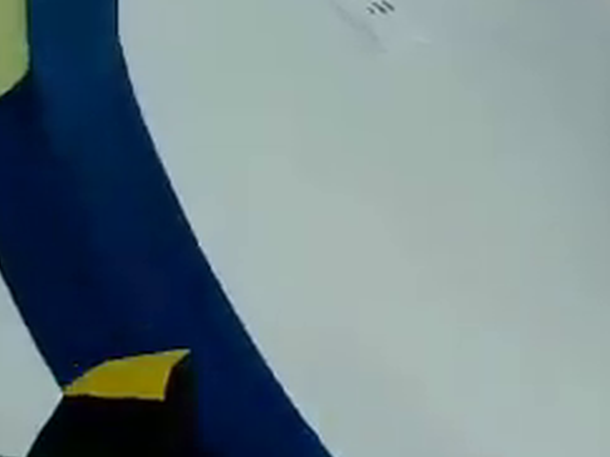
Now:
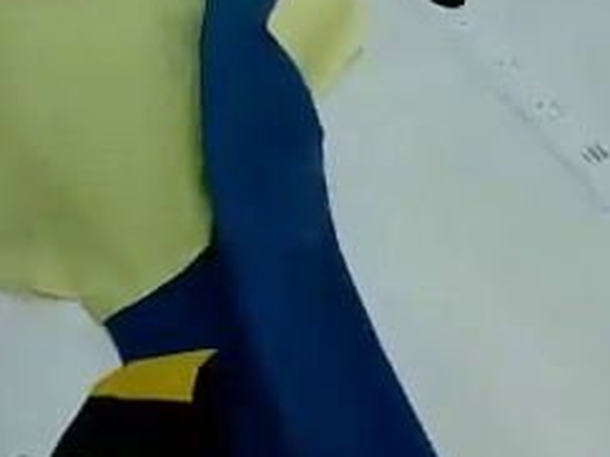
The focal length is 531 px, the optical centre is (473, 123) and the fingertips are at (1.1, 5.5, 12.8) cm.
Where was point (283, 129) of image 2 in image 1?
out of view
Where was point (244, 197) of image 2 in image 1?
[55, 39]
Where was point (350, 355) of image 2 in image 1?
[132, 167]
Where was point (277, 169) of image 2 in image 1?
[80, 17]
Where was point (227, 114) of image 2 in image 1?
out of view
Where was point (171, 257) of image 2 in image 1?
[1, 80]
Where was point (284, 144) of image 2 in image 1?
out of view
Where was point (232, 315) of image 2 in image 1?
[41, 120]
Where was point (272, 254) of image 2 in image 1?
[74, 82]
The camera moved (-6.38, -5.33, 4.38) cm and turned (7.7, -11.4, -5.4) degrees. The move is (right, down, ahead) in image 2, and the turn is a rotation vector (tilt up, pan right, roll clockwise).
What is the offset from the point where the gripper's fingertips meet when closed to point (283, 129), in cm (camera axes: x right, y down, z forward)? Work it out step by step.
Same point in image 1: out of view, so can't triangulate
Depth: about 20.7 cm
Right of the camera: about -7.8 cm
Down from the camera: about 0.2 cm
Offset = (right, down, depth) - fingertips = (-7.8, 0.2, 20.7) - (1.1, 5.5, 12.8) = (-8.9, -5.3, 7.9) cm
Would closing now pinch that exact spot? no
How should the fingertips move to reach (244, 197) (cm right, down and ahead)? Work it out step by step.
Same point in image 1: (55, 39)
Lens distortion: too large to triangulate
Depth: about 17.8 cm
Right of the camera: about -8.3 cm
Down from the camera: about 2.7 cm
Offset = (right, down, depth) - fingertips = (-8.3, 2.7, 17.8) - (1.1, 5.5, 12.8) = (-9.4, -2.8, 5.0) cm
Would closing now pinch that exact spot? no
